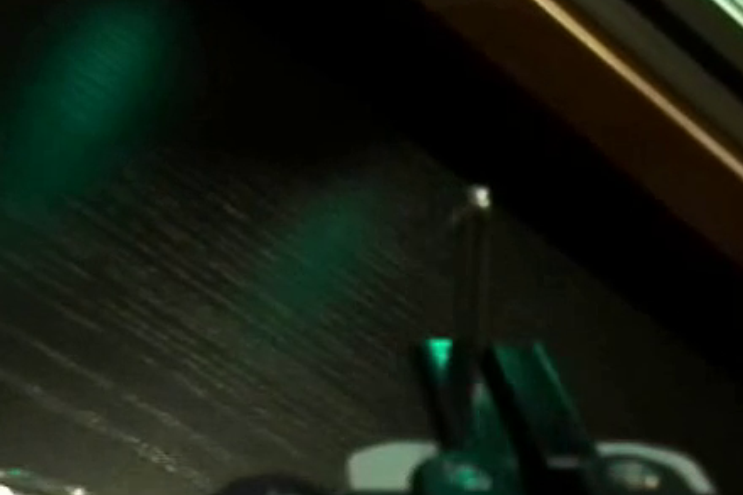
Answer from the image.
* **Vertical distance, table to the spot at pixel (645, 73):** 0.050 m
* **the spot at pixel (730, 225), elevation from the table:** 0.030 m
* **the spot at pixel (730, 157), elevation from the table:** 0.049 m
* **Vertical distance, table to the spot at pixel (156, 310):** 0.000 m
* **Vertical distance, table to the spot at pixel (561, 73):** 0.035 m
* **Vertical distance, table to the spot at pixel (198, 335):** 0.000 m
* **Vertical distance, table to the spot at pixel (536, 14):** 0.047 m
